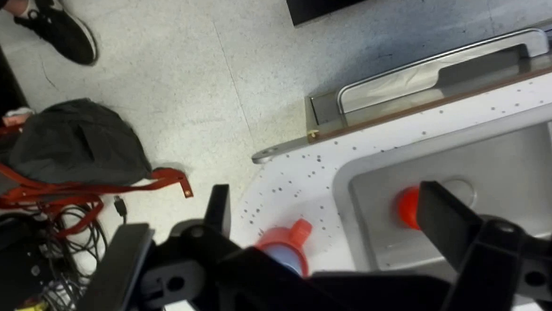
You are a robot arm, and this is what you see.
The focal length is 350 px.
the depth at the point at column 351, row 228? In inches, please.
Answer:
Approx. 13.3 inches.
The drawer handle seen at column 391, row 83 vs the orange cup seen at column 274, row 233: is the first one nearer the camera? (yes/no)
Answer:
No.
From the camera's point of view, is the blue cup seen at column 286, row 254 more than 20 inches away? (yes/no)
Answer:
No.
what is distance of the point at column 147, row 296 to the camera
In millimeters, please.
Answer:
Approx. 104 millimeters.
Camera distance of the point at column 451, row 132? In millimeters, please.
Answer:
Approx. 302 millimeters.
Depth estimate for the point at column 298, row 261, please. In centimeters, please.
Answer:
Approx. 29.8 centimeters.
